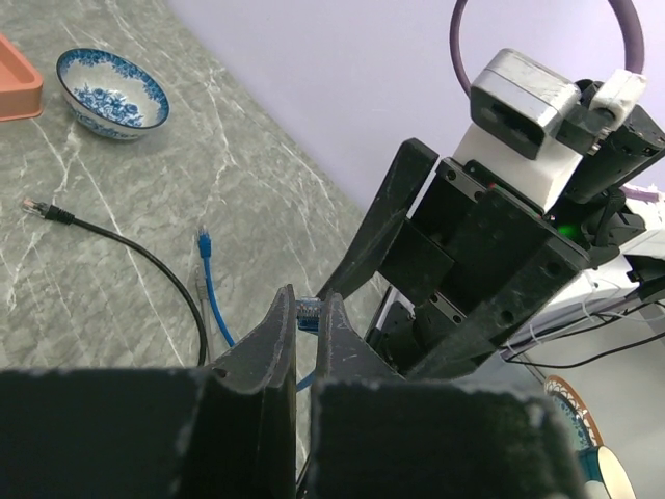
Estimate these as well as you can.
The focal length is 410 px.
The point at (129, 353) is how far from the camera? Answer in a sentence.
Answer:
I'd estimate 37.3 centimeters.
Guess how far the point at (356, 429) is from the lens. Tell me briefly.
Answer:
Looks like 3.1 centimeters.
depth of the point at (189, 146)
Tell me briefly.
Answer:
About 57.5 centimeters from the camera.
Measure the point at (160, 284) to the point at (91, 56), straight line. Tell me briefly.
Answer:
28.4 centimeters
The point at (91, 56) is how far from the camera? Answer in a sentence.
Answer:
The point at (91, 56) sits about 47.2 centimeters away.
